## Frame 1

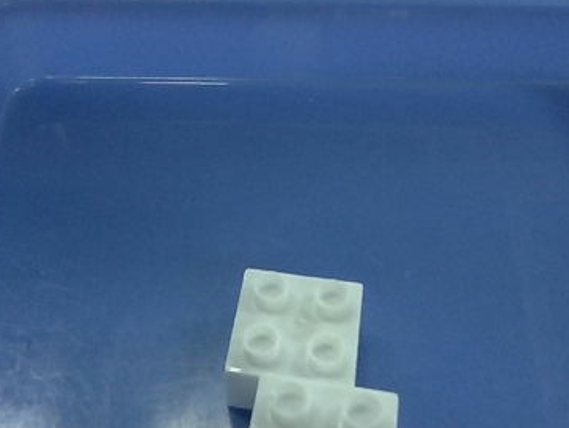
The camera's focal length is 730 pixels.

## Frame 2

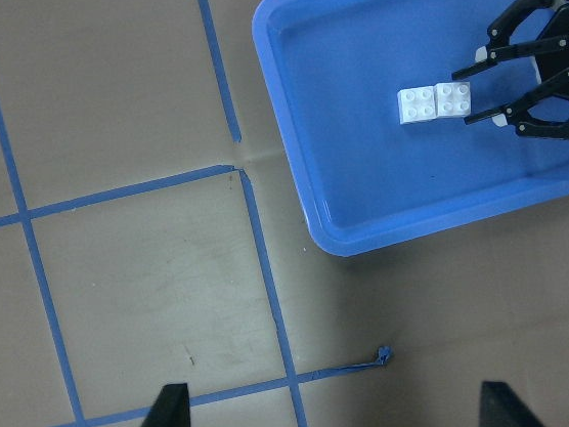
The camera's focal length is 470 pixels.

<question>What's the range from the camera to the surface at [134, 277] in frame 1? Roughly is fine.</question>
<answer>220 mm</answer>
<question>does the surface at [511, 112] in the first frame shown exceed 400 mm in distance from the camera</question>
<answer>no</answer>
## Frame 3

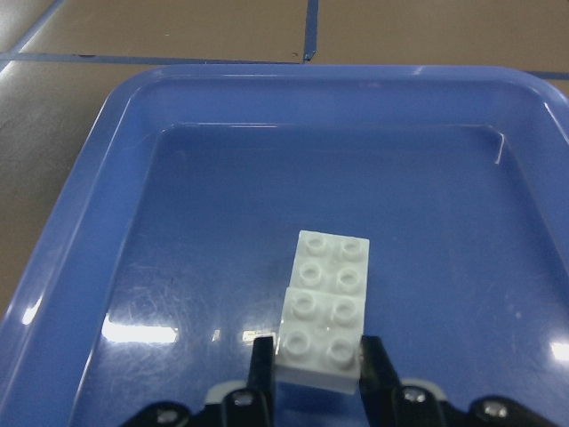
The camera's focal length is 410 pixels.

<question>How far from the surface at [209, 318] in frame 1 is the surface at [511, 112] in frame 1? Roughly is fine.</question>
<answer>139 mm</answer>
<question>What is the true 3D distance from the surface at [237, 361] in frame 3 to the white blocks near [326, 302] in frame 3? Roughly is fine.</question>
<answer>47 mm</answer>
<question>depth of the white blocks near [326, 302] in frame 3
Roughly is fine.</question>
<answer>165 mm</answer>
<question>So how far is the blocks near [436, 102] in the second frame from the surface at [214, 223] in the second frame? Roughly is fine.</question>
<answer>258 mm</answer>
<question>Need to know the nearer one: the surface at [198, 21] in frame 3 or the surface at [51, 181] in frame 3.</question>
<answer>the surface at [51, 181] in frame 3</answer>
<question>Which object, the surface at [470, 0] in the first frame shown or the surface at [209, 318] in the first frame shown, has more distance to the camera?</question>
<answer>the surface at [470, 0] in the first frame shown</answer>
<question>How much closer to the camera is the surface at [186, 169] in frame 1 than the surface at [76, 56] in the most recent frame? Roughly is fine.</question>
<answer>78 mm</answer>
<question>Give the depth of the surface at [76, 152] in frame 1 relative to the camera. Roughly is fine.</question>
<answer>254 mm</answer>
